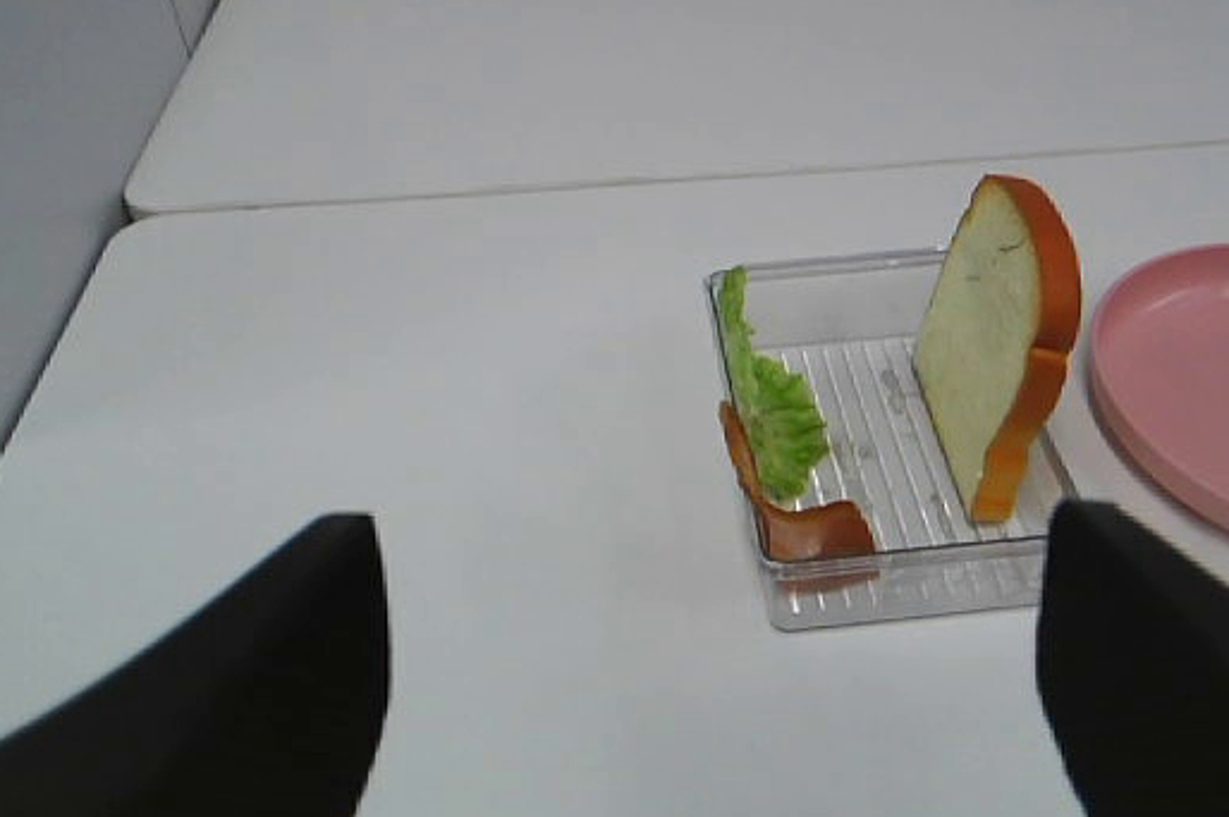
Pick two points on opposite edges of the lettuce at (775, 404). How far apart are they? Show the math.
Real size ≈ 10.6 cm
Opposite edges: (730, 270), (803, 485)
Apparent size = √((803 - 730)² + (485 - 270)²) = 227 px
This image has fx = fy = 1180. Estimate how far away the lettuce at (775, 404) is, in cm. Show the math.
Distance from the camera = focal length × real size / apparent size = 1180 × 10.6 / 227 = 55.1 cm
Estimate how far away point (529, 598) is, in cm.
50.0
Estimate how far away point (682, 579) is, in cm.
50.8
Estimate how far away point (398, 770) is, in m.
0.440
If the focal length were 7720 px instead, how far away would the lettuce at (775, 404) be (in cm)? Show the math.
Distance from the camera = focal length × real size / apparent size = 7720 × 10.6 / 227 = 360.5 cm
